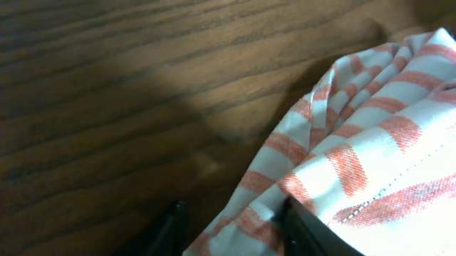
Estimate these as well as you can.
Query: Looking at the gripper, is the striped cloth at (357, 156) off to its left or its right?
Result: The striped cloth at (357, 156) is positioned to the gripper's right.
